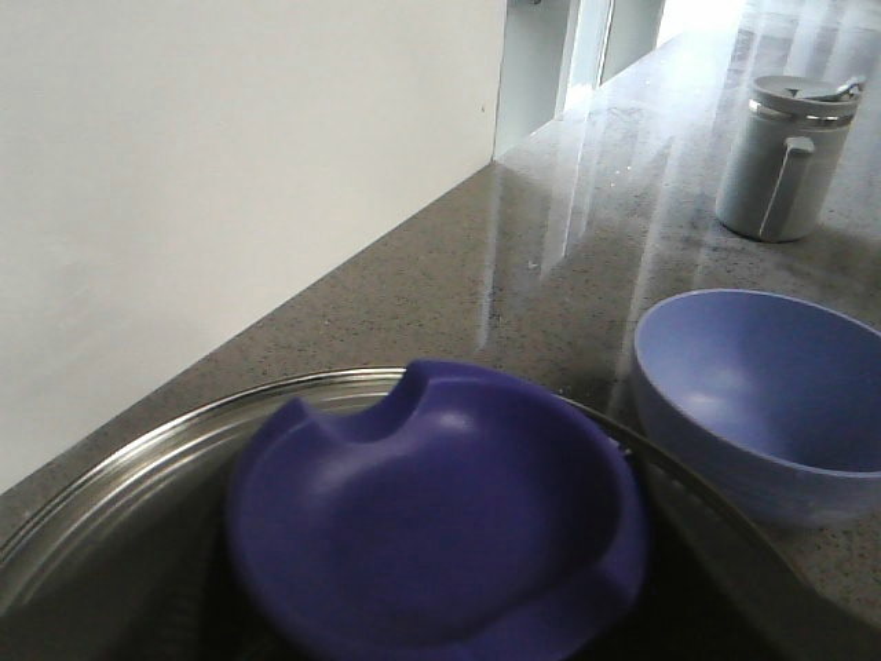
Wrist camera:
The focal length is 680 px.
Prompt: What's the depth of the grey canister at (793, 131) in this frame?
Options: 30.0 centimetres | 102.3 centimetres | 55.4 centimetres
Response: 55.4 centimetres

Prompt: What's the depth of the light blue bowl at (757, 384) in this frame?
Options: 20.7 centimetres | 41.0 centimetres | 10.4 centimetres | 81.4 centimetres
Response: 41.0 centimetres

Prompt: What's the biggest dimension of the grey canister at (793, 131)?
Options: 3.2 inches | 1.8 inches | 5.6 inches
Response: 5.6 inches

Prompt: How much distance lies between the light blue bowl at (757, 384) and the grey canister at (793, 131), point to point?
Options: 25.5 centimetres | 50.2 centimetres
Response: 25.5 centimetres

